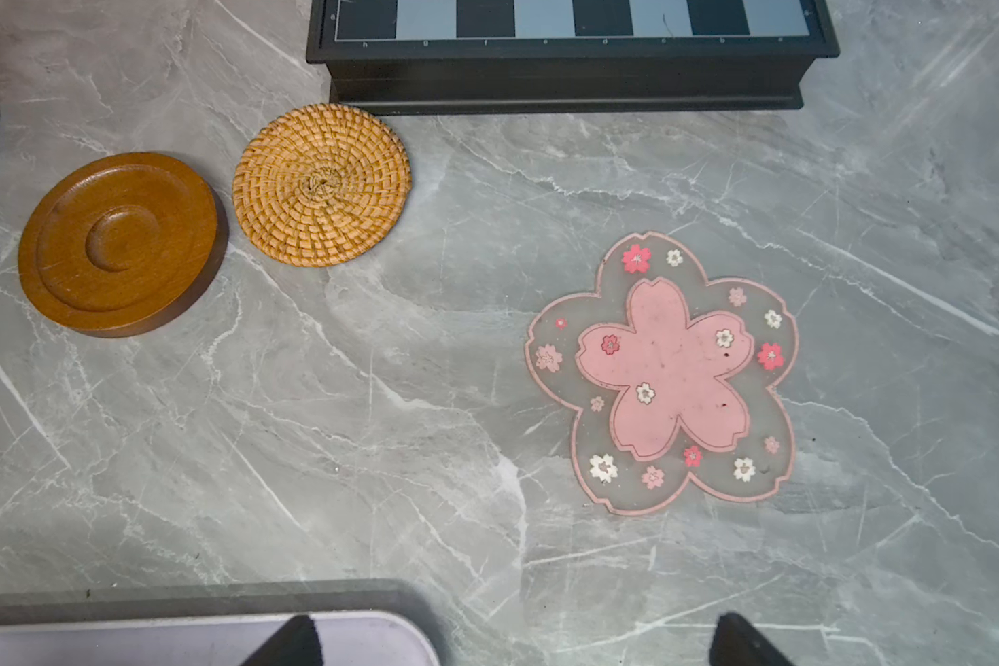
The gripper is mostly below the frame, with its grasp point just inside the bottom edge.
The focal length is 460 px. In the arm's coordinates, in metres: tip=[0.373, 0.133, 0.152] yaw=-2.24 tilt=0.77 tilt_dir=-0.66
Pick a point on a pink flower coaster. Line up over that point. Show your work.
Pink flower coaster: pixel (662, 372)
Going straight down, the gripper lands at: (512, 573)
Gap right in the picture ≈ 0.084 m
Gap up in the picture ≈ 0.097 m
Picture right, in the arm's axes = (cos(yaw), sin(yaw)) = (cos(-2.24), sin(-2.24)) = (-0.620, -0.784)
Picture up, in the arm's axes = (-sin(yaw), cos(yaw)) = (0.784, -0.620)
Move = gap right × picture right + gap up × picture up = 0.084 × (-0.620, -0.784) + 0.097 × (0.784, -0.620) = (0.024, -0.126) m
Goal = tip + move = (0.373, 0.133) + (0.024, -0.126) = (0.397, 0.007) m
Distance to move = √(0.024² + (-0.126)²) = 0.128 m
Lined up before moving (within 0.02 m)? 0.128 ≥ 0.02, so no
